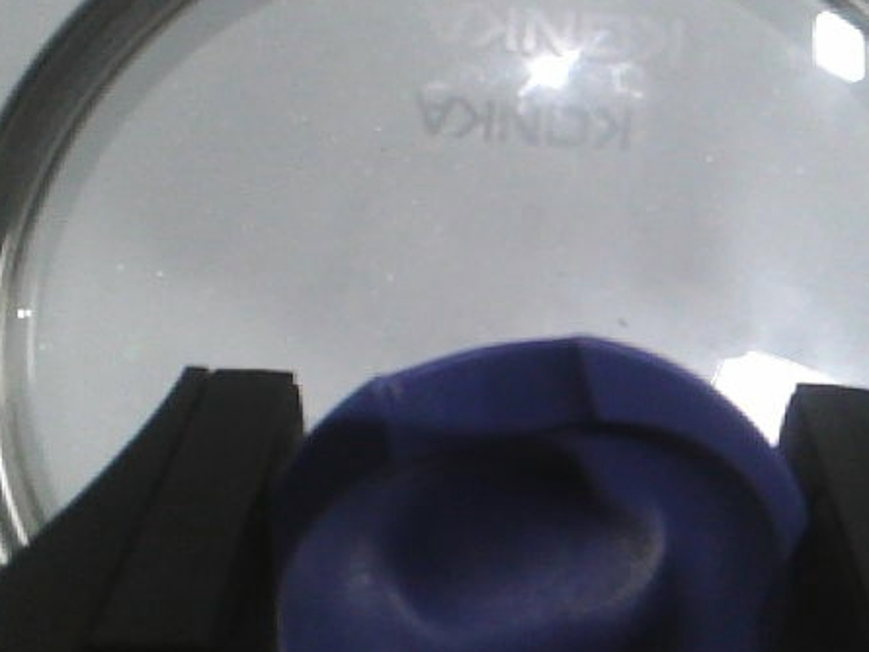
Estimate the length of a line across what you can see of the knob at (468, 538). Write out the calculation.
Physical size ≈ 5.1 cm
Endpoints: (276, 538), (801, 538)
Size in the image = 801 - 276 = 525 px
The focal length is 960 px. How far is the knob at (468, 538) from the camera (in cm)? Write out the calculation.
Depth = focal length * physical size / size in the image = 960 * 5.1 / 525 = 9.3 cm
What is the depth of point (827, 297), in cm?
15.8
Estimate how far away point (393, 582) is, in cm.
9.6
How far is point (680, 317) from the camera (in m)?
0.16
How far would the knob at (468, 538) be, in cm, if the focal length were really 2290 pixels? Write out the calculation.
Depth = focal length * physical size / size in the image = 2290 * 5.1 / 525 = 22.2 cm
